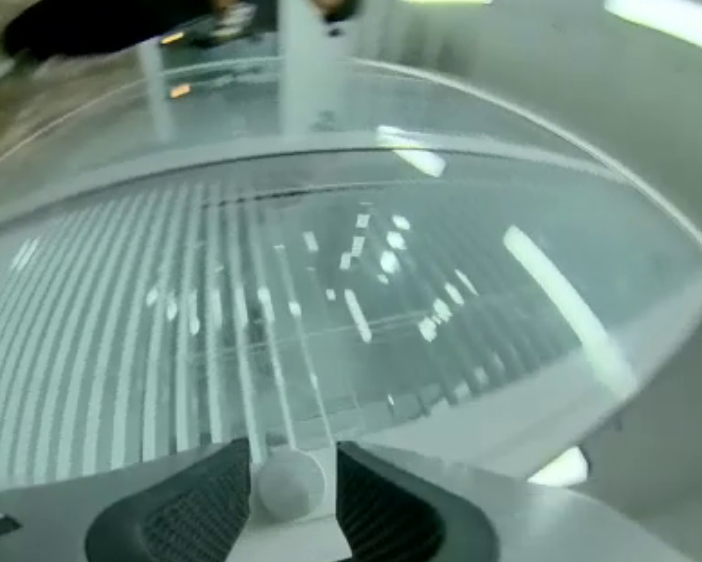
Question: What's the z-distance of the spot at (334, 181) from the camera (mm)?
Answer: ~357 millimetres

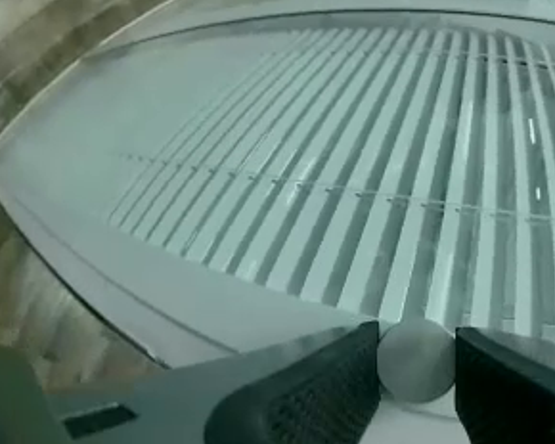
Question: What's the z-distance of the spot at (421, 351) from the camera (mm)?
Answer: ~98 millimetres

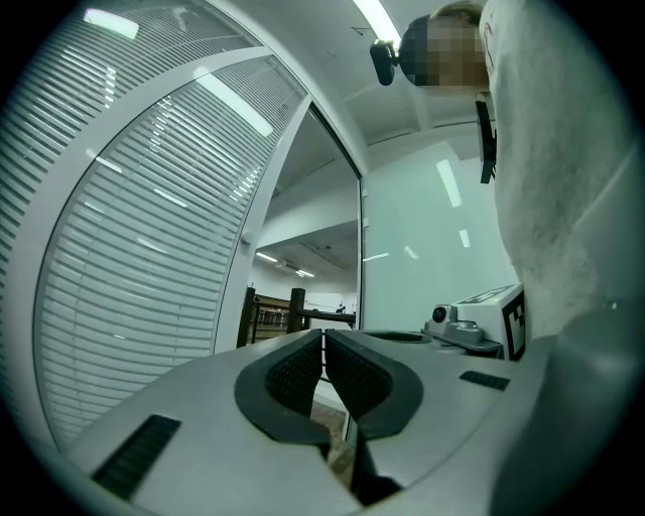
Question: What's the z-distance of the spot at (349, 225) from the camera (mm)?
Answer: ~1954 millimetres

